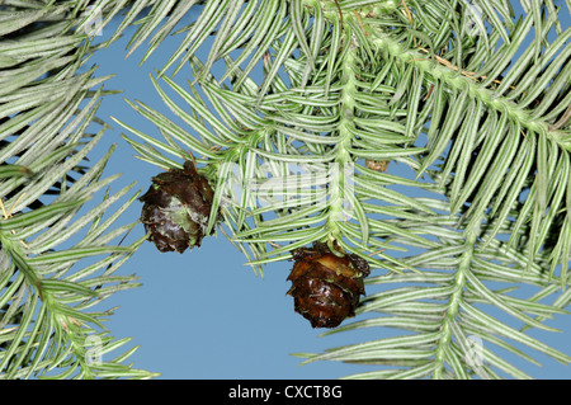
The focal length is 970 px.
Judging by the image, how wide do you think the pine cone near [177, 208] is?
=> ~2.5 centimetres
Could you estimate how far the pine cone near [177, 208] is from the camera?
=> ~33.7 centimetres
